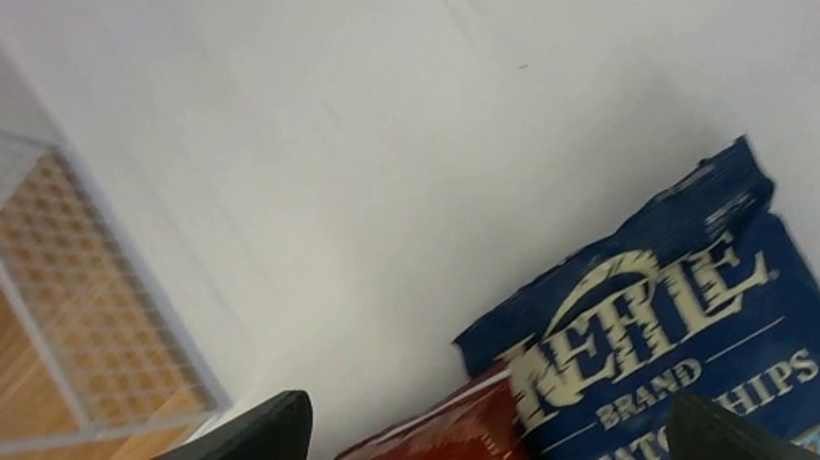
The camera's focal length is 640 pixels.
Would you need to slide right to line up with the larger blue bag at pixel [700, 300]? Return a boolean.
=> true
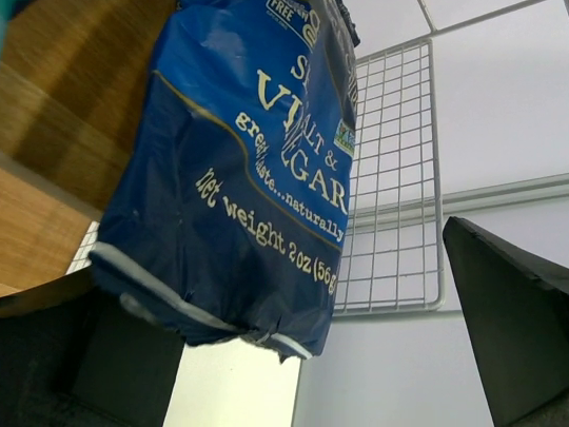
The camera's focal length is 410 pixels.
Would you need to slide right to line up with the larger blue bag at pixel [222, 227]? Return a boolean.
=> false
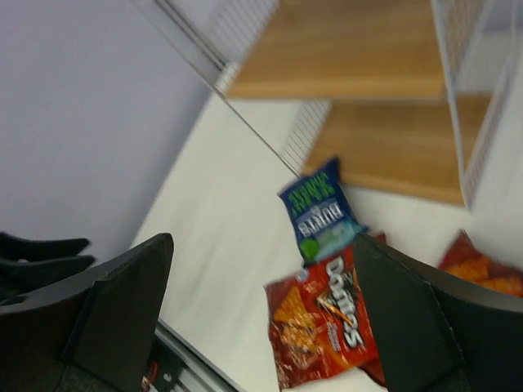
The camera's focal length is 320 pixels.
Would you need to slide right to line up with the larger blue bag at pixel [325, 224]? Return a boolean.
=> true
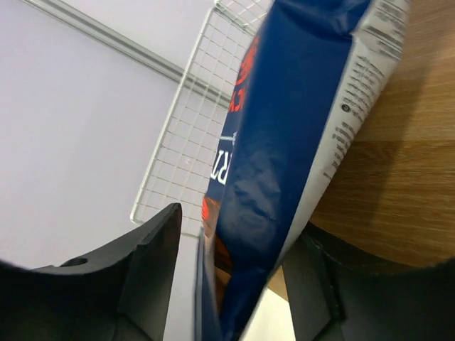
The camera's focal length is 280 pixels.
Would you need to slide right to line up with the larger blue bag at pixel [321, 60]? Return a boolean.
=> true
